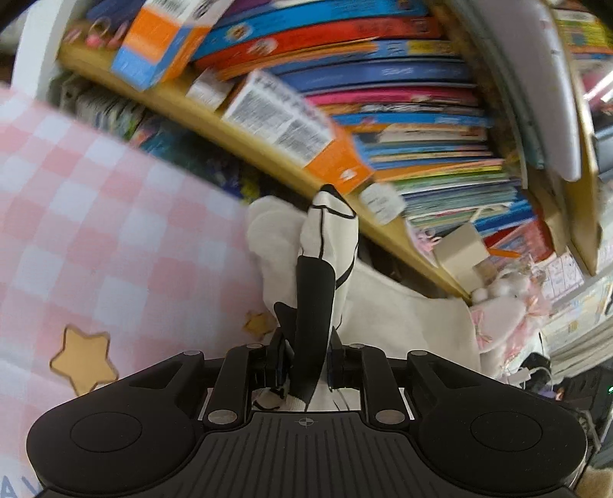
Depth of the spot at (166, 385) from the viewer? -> 73 mm.
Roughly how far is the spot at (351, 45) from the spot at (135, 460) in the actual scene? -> 281 mm.
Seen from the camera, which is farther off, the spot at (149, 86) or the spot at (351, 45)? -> The spot at (351, 45).
